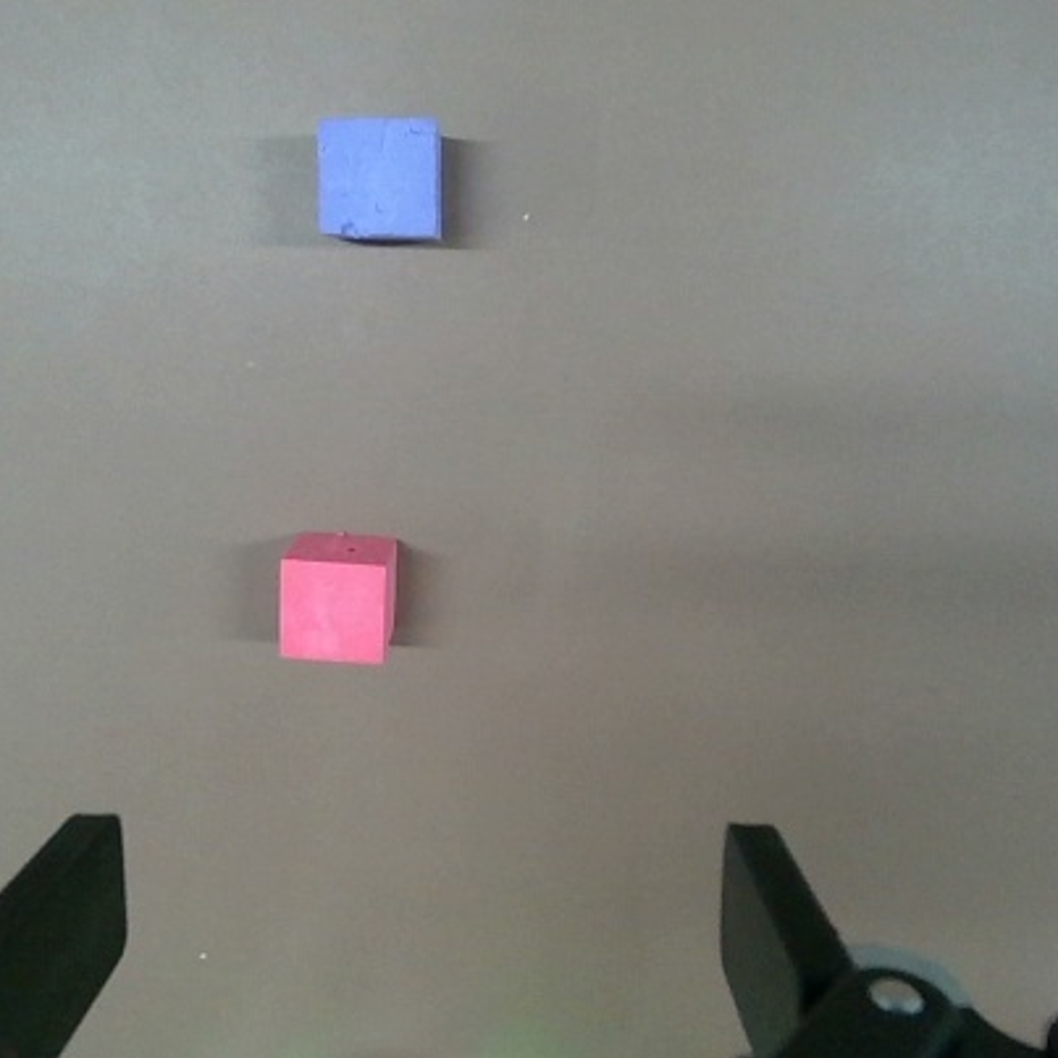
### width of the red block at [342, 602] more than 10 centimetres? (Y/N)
N.

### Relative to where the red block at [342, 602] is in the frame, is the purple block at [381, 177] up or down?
Up.

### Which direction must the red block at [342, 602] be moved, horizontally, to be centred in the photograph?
Right.

